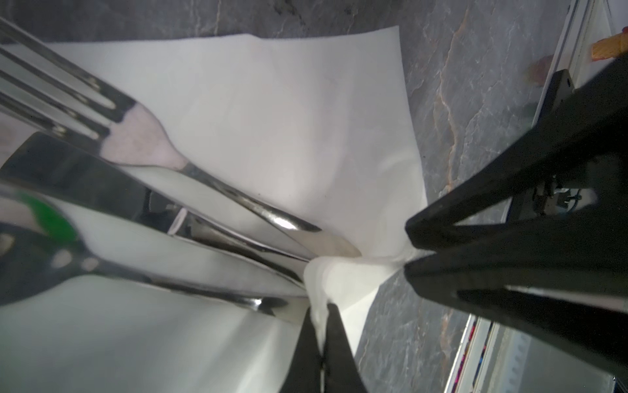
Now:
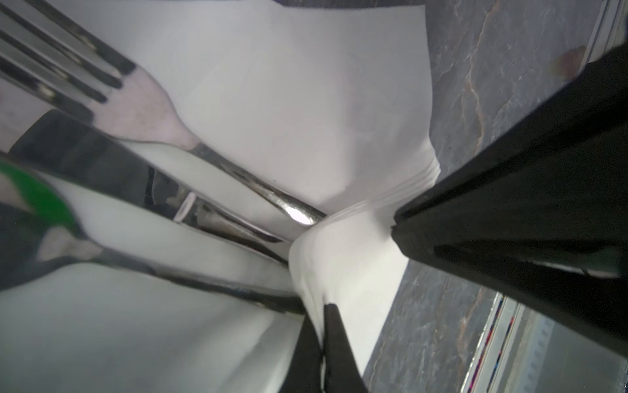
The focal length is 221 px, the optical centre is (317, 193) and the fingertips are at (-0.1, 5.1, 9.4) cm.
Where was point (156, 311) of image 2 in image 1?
[152, 316]
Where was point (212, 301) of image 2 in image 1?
[203, 305]
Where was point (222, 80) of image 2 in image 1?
[209, 108]
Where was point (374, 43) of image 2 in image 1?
[350, 66]
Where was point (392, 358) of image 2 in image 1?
[377, 355]
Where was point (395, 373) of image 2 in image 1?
[380, 370]
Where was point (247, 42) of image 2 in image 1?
[232, 73]
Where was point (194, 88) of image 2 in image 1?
[184, 116]
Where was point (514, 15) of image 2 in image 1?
[480, 33]
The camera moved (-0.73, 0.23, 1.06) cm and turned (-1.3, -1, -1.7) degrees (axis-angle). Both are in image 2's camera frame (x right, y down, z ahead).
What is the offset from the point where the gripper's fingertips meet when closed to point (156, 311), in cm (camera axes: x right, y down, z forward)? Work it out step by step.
In image 1: (152, 316)
Lens distortion: small
With the camera's turn undone = (152, 316) rotated by (1.3, 1, 1.7) degrees = (156, 303)
Shift in y = 303 - 311 = -8 px, too small to triangulate
Estimated depth ≈ 7.6 cm
Right of the camera ≈ -5.6 cm
Down from the camera ≈ 3.8 cm
From the fingertips = (right, down, depth) - fingertips = (-5.6, 3.8, 7.6) - (-0.1, 5.1, 9.4) = (-5.5, -1.3, -1.8) cm
Would the fingertips close on that exact spot? no
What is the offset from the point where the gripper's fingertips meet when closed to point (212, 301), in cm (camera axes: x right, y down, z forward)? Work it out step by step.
In image 1: (203, 305)
Lens distortion: small
With the camera's turn undone = (203, 305) rotated by (1.3, 1, 1.7) degrees = (206, 295)
Shift in x = 206 - 212 = -6 px, too small to triangulate
Estimated depth ≈ 8.4 cm
Right of the camera ≈ -4.0 cm
Down from the camera ≈ 3.9 cm
From the fingertips = (right, down, depth) - fingertips = (-4.0, 3.9, 8.4) - (-0.1, 5.1, 9.4) = (-3.9, -1.2, -1.0) cm
Would the fingertips close on that exact spot? maybe
